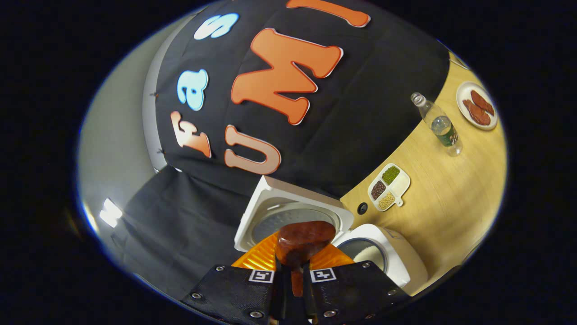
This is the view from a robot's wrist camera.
Question: What's the camera depth reading for point [208, 73], in cm? Roughly is fine. Tell me briefly.
Answer: Around 38 centimeters.

Question: Estimate the distance between the camera and the raised lid at [288, 212]. Use cm. Roughly is fine. Answer in a sentence.
Answer: It's roughly 23 centimeters from the lens.

Question: Which is nearer in depth, point [300, 147] or the wooden spoon at [304, 239]? Answer in a sentence.
Answer: It's the wooden spoon at [304, 239].

Question: Depth of point [225, 245] from the viewer, in cm? Roughly is fine. Tell me briefly.
Answer: Depth: 65 centimeters.

Question: Please report the distance between the lens and point [229, 188]. Use cm. Roughly is fine. Tell me briefly.
Answer: About 72 centimeters from the camera.

Question: distance from camera to point [378, 122], in cm? Roughly is fine. Answer in a sentence.
Answer: That's 41 centimeters.

